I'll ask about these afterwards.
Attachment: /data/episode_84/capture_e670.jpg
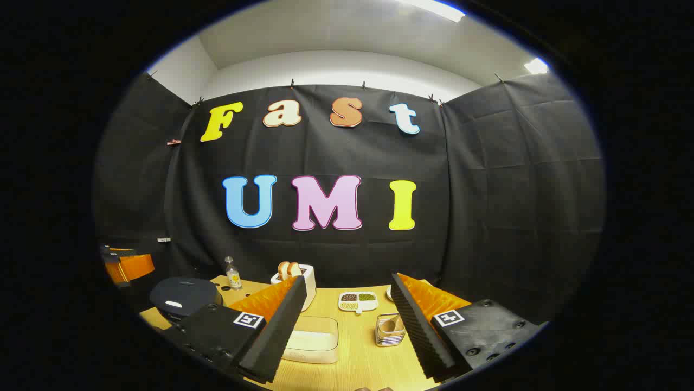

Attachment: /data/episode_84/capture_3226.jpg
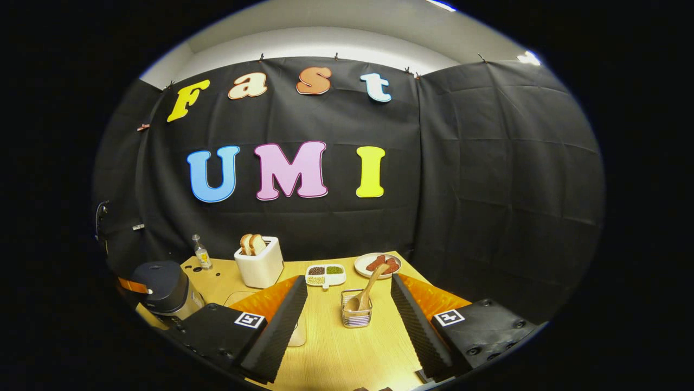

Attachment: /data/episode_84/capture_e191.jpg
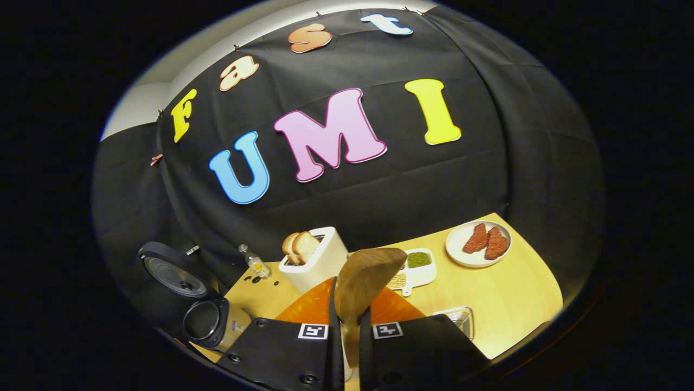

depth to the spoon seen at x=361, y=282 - 7.7 centimetres.
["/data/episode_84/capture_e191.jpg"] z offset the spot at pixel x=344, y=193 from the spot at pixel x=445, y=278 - 32.3 centimetres.
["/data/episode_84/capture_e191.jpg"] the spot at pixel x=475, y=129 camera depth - 54.7 centimetres.
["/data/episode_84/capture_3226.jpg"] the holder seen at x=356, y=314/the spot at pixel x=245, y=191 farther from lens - The spot at pixel x=245, y=191.
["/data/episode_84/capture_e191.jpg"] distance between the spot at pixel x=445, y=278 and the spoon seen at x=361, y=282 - 41.6 centimetres.
